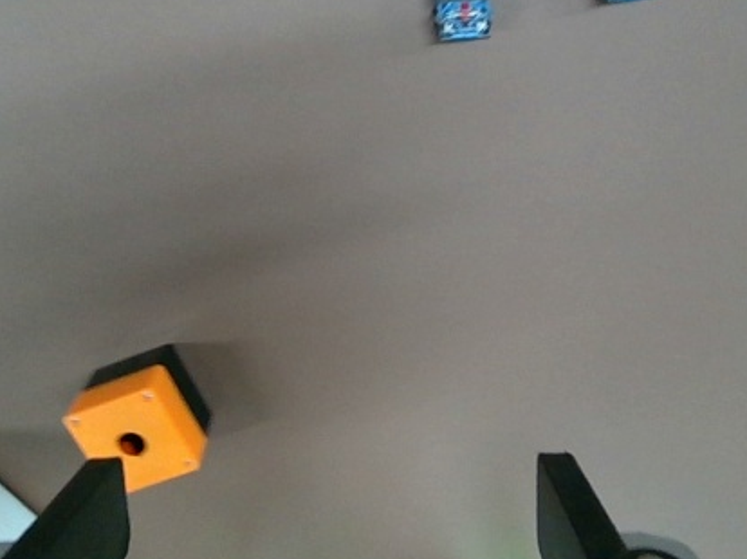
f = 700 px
**Along the direction of approach, how far does the orange box at (139, 413) lie ahead of the tips?**
Approximately 32.3cm.

**I need to line up with the orange box at (139, 413). How far sideways?**
Left by 15.6cm.

